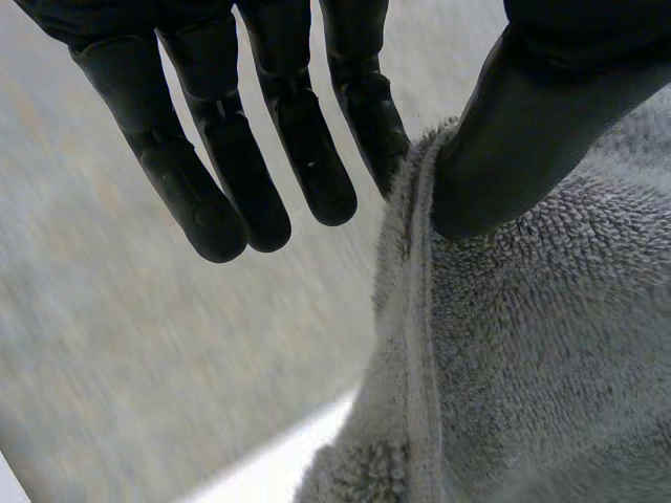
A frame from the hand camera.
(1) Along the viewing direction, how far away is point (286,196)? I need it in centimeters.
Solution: ~66 cm.
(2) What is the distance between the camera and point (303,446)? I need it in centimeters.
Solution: ~57 cm.
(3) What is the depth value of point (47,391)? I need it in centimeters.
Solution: ~56 cm.
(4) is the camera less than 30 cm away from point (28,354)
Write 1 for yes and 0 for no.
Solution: 0
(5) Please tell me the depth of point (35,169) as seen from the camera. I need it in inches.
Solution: ~22 in.
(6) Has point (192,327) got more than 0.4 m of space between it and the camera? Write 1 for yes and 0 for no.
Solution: 1
